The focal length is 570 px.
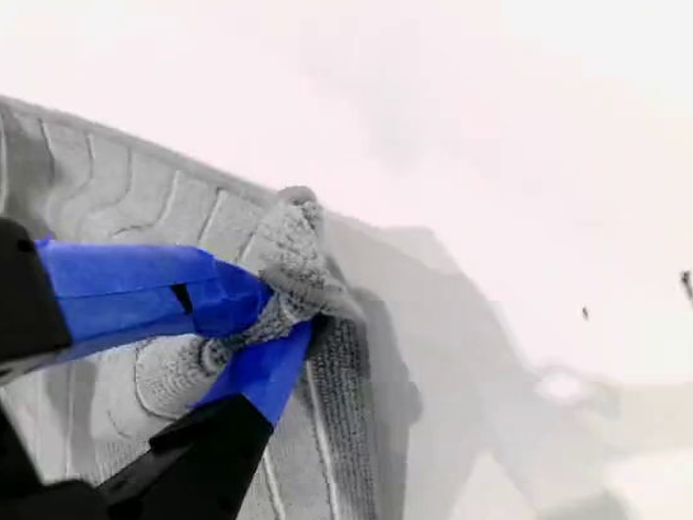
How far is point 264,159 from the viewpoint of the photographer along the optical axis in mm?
182

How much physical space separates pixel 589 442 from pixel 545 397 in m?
0.02

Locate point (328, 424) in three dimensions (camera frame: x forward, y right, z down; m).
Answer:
(0.163, -0.005, 0.047)

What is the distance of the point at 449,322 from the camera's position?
0.16 metres

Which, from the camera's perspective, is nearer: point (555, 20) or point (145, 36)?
point (555, 20)

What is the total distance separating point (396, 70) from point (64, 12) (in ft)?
0.46

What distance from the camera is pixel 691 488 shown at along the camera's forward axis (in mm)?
144

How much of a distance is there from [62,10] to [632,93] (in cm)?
20.0

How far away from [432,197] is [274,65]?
0.07 m

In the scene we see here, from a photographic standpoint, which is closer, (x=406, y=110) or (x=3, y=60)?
(x=406, y=110)

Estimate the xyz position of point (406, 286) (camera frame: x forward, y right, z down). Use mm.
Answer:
(167, 18, 8)

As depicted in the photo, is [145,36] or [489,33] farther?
[145,36]

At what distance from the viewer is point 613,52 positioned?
13.2 centimetres

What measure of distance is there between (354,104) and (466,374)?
0.275ft

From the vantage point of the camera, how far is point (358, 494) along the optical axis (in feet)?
0.54

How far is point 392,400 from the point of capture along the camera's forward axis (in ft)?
0.58

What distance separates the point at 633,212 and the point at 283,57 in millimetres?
107

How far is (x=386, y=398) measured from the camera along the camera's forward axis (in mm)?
177

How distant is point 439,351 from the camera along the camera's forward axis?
0.17m

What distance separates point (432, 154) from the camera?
156 mm

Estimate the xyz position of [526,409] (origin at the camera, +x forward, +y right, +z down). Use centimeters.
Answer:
(15.9, 4.9, 4.1)
